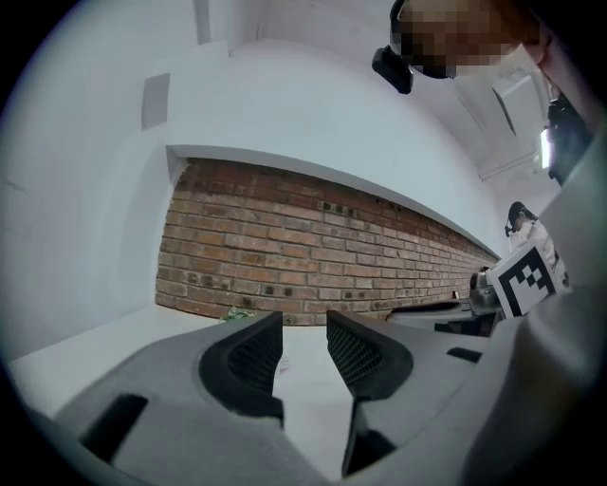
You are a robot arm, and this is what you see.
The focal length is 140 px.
(1) From this vantage point, how far off is pixel <212, 297>? Roughly is fine.
Solution: around 50 centimeters
(2) Checking: how far is pixel <357, 194> from my camera right now? Roughly is fine.
Solution: around 74 centimeters
(3) Could you check which is nearer to the camera, pixel <385, 188> or pixel <347, 341>?
Solution: pixel <347, 341>
(4) Which one is more in the foreground, pixel <391, 198> or pixel <199, 141>?
Solution: pixel <199, 141>
